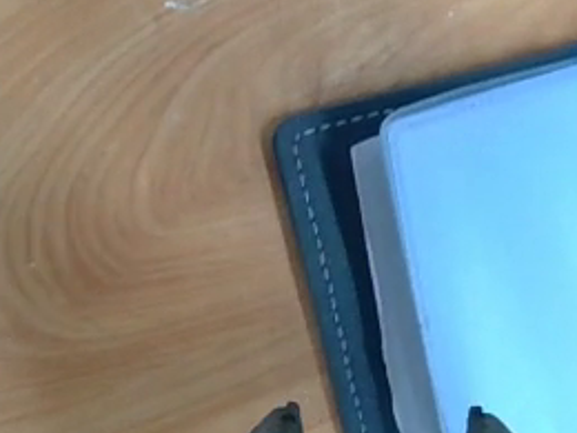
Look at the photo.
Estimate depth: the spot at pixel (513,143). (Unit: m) 0.18 m.
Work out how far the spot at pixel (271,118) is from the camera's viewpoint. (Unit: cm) 18 cm.
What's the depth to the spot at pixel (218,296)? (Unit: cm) 18 cm.
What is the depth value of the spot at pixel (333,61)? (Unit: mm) 177 mm.
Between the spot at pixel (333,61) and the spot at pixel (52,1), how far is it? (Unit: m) 0.05 m.
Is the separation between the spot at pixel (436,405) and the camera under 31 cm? Yes.
